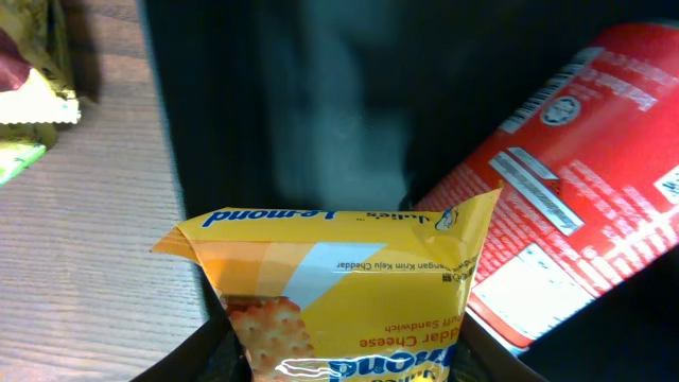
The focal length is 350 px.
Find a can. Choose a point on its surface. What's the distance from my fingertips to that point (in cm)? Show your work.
Where the fingertips would meet: pixel (338, 313), depth ~ 9.5 cm
Can: pixel (580, 153), depth ~ 9.8 cm
Forward = object depth - fingertip depth = 9.8 - 9.5 = 0.3 cm
Right of the fingertips ~ 6.9 cm
Down from the fingertips ~ -4.4 cm
Total distance = sqrt(forward**2 + right**2 + down**2) = sqrt(0.3**2 + 6.9**2 + (-4.4)**2) = 8.2 cm
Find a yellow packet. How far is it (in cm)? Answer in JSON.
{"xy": [343, 284], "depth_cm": 6.7}
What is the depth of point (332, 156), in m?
0.167
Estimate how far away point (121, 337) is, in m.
0.220
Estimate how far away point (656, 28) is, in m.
0.096
